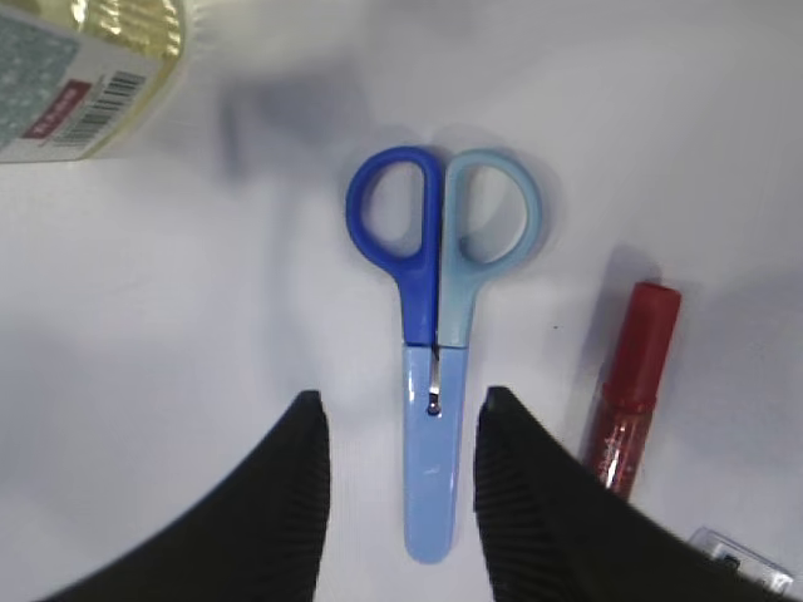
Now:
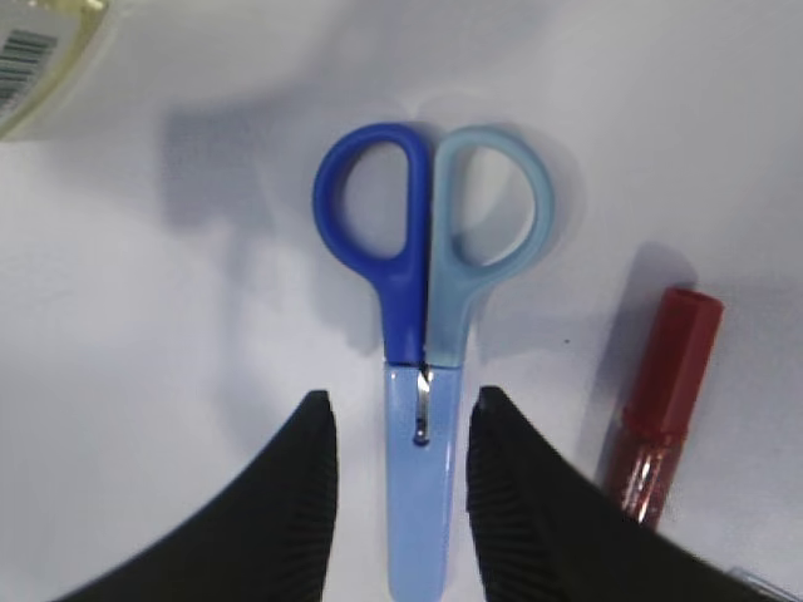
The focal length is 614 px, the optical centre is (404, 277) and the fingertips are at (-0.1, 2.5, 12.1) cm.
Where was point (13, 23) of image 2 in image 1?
[116, 65]
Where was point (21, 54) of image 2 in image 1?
[120, 89]
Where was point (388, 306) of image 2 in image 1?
[406, 297]
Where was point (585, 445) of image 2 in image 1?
[572, 416]
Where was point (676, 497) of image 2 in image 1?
[649, 456]
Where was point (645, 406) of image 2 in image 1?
[620, 382]
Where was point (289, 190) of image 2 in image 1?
[325, 200]
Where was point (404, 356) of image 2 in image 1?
[419, 338]
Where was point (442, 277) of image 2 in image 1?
[451, 273]
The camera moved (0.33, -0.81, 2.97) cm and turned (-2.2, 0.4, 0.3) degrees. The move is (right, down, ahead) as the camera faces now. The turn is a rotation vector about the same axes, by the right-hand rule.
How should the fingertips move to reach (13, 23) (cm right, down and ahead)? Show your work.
In image 1: (116, 65)
Lens distortion: small
Corrected for the turn = (116, 65) rotated by (2.2, -0.4, -0.3) degrees = (105, 39)
Parallax in x = 105 - 13 = 92 px
Pixels from centre = 105 - 404 = -299 px
Depth = (focal length × move right - pixels from centre × move ahead) / parallax = (614 × 0.33 - (-299) × 2.97) / 92 = (202.62 - (-888.03)) / 92 = 1090.65 / 92 = 11.9 cm
Right of the camera = (x - centre x) × depth / focal length = (13 - 404) × 11.9 / 614 = -7.6 cm
Down from the camera = (y - centre y) × depth / focal length = (23 - 277) × 11.9 / 614 = -4.9 cm
Offset = (right, down, depth) - fingertips = (-7.6, -4.9, 11.9) - (-0.1, 2.5, 12.1) = (-7.5, -7.4, -0.2) cm
Between the fingers? no
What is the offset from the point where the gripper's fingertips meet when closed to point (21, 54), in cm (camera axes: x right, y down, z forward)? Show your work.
In image 1: (120, 89)
Lens distortion: small
Corrected for the turn = (120, 89) rotated by (2.2, -0.4, -0.3) degrees = (110, 64)
Parallax in x = 110 - 21 = 89 px
Pixels from centre = 110 - 404 = -294 px
Depth = (focal length × move right - pixels from centre × move ahead) / parallax = (614 × 0.33 - (-294) × 2.97) / 89 = (202.62 - (-873.18)) / 89 = 1075.8 / 89 = 12.1 cm
Right of the camera = (x - centre x) × depth / focal length = (21 - 404) × 12.1 / 614 = -7.5 cm
Down from the camera = (y - centre y) × depth / focal length = (54 - 277) × 12.1 / 614 = -4.4 cm
Offset = (right, down, depth) - fingertips = (-7.5, -4.4, 12.1) - (-0.1, 2.5, 12.1) = (-7.4, -6.9, 0.0) cm
Between the fingers? no
